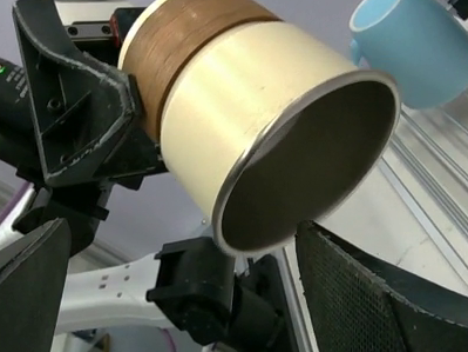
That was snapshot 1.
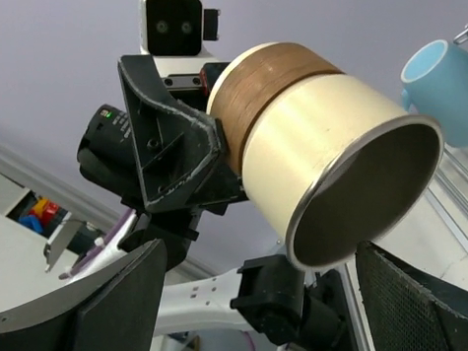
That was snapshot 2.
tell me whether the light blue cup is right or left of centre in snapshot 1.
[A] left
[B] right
B

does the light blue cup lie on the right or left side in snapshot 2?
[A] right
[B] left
A

